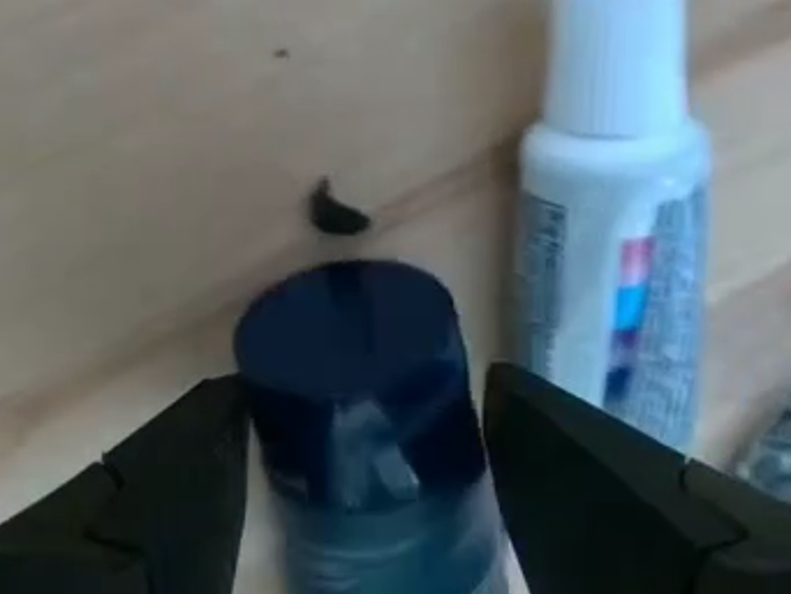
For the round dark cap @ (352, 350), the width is 1.1 inches.
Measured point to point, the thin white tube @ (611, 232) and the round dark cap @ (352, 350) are 1.5 inches apart.
